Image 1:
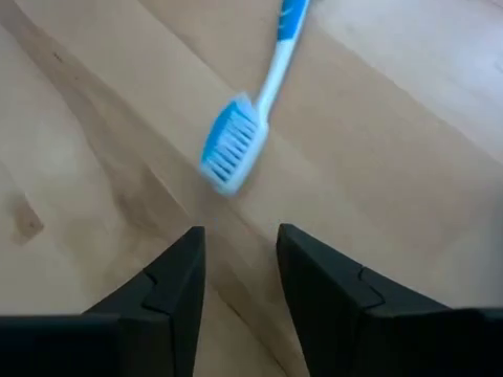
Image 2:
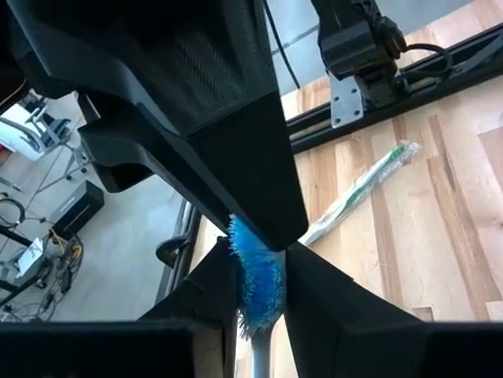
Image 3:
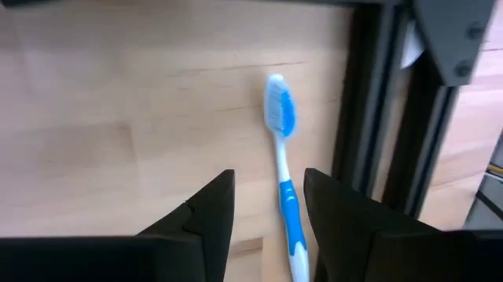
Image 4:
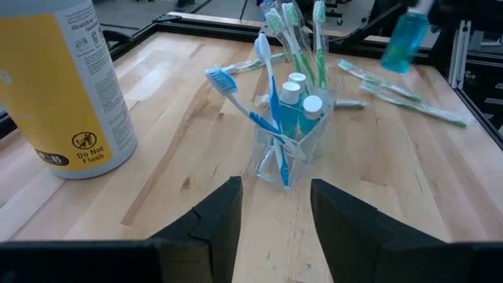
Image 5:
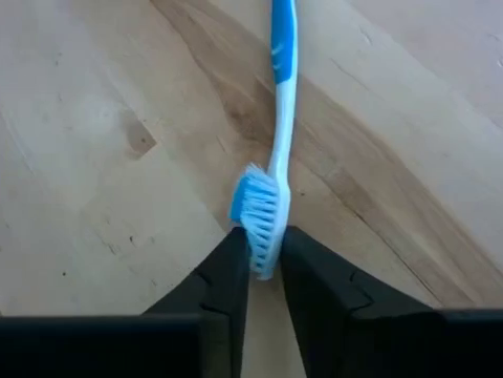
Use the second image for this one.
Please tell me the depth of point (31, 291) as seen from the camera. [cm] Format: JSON {"answer_cm": 292.9}
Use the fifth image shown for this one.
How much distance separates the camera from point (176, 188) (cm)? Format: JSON {"answer_cm": 12.2}
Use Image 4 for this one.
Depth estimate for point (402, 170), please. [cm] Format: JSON {"answer_cm": 34.9}
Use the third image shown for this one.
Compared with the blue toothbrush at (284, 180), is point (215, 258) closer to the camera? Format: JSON {"answer": true}
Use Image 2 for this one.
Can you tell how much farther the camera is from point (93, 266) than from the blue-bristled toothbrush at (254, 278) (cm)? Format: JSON {"answer_cm": 255.5}
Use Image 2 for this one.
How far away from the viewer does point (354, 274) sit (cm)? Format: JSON {"answer_cm": 40.8}
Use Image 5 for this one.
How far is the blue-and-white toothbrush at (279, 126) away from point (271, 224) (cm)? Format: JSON {"answer_cm": 3.4}
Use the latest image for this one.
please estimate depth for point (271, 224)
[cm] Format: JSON {"answer_cm": 10.7}
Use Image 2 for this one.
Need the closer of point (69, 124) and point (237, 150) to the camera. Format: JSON {"answer": "point (237, 150)"}
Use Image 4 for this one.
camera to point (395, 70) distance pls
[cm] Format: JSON {"answer_cm": 32.9}
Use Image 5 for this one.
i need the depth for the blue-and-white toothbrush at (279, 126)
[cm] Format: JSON {"answer_cm": 11.6}
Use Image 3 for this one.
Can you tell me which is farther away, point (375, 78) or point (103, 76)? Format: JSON {"answer": "point (375, 78)"}
